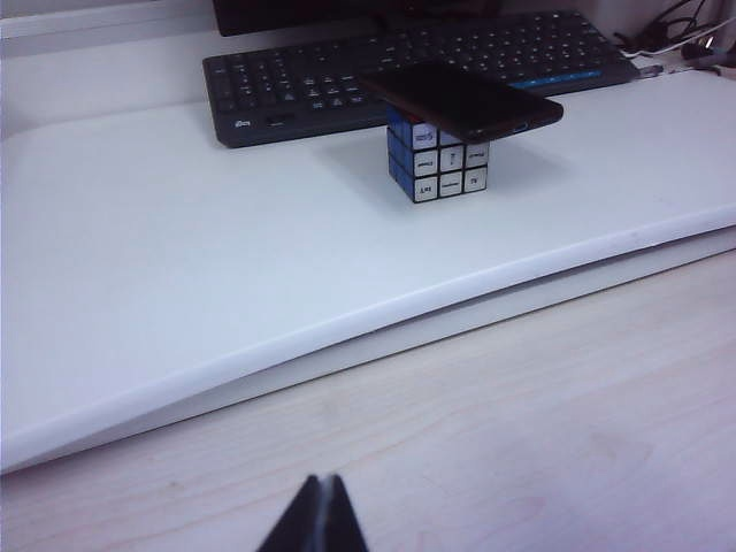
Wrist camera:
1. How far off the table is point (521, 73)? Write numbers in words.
twenty-three millimetres
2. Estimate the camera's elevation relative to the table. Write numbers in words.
one hundred eighty millimetres
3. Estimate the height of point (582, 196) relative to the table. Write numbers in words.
zero millimetres
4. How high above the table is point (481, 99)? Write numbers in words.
sixty-seven millimetres
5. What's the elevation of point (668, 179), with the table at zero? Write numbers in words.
zero millimetres
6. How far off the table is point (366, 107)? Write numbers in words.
sixteen millimetres
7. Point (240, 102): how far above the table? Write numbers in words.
twenty-eight millimetres
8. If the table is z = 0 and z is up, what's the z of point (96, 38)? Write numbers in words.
seventy-four millimetres
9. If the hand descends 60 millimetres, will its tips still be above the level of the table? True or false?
true
